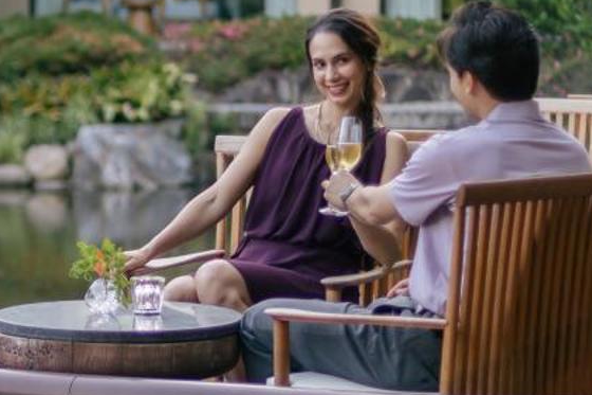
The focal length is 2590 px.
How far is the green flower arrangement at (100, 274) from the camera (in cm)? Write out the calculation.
Opposite edges: (101, 241), (101, 305)
Physical size ~ 16.4 cm
Apparent size = 305 - 241 = 64 px
Depth = focal length * physical size / apparent size = 2590 * 16.4 / 64 = 663.7 cm
